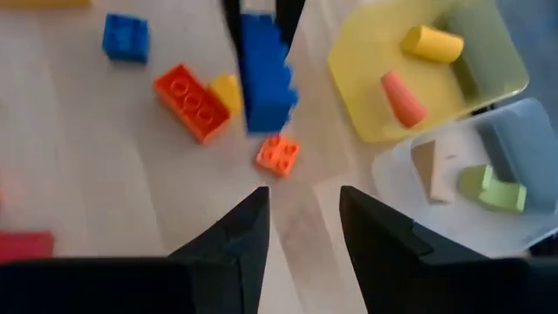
**Question:** How far should I advance the hand so its fingertips are level with the green block at (x=500, y=195)?
Options: 0.315 m | 0.184 m
**Answer:** 0.184 m

**Question:** How far must the end effector travel sideways and vertically to aim directly at the blue block at (x=126, y=29)?
Options: 0.138 m right, then 0.073 m up | 0.138 m left, then 0.073 m up | 0.138 m left, then 0.073 m down | 0.138 m right, then 0.073 m down
**Answer:** 0.138 m left, then 0.073 m up

**Question:** how far is the blue block at (x=126, y=29) in front of gripper along the direction its pointing
Options: 0.102 m | 0.162 m
**Answer:** 0.162 m

**Question:** How far is the green block at (x=500, y=195) displaced sideways from the gripper fingers?
Options: 0.238 m right | 0.238 m left
**Answer:** 0.238 m right

